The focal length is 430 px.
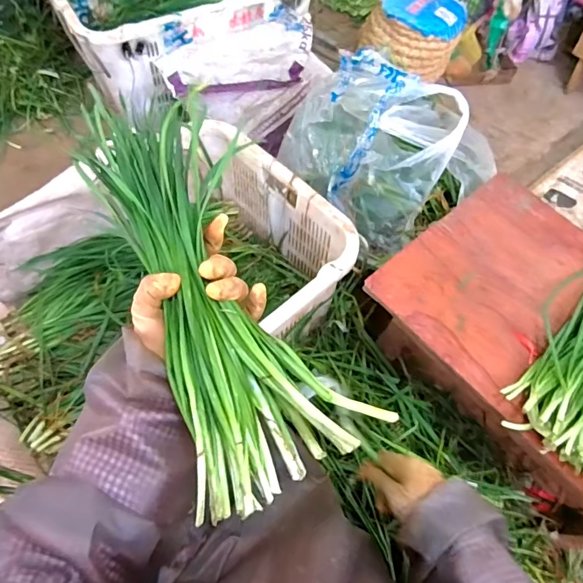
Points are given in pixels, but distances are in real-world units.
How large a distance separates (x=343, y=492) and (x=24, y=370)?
21.98 inches

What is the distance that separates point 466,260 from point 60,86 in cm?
123.7

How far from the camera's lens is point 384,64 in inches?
32.62

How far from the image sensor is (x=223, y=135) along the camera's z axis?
87.6cm

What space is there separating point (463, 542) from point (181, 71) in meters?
1.104

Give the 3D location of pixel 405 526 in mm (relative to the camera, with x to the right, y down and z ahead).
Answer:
(112, 230, 420)

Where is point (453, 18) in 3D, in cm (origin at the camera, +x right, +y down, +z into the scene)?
(45.3, -76.3, 119.8)

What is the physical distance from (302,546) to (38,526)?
0.234m

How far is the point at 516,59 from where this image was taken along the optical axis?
1426mm

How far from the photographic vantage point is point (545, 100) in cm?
139.9

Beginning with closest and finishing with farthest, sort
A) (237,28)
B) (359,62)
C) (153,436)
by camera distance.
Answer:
1. (153,436)
2. (359,62)
3. (237,28)

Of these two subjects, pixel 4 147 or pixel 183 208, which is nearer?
pixel 183 208

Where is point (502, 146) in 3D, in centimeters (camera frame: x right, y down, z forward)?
(63.5, -43.6, 129.2)

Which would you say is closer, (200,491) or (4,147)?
(200,491)

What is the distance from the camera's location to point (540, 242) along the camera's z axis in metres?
0.730

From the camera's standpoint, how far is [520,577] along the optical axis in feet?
1.209

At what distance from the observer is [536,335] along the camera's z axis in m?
0.649

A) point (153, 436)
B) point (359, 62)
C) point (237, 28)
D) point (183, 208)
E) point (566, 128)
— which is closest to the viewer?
point (153, 436)

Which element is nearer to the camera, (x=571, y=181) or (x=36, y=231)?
(x=36, y=231)

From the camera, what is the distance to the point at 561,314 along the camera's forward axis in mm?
667

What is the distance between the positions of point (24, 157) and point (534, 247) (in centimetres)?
129.4

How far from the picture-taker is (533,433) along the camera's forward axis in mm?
582

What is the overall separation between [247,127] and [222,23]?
248 millimetres
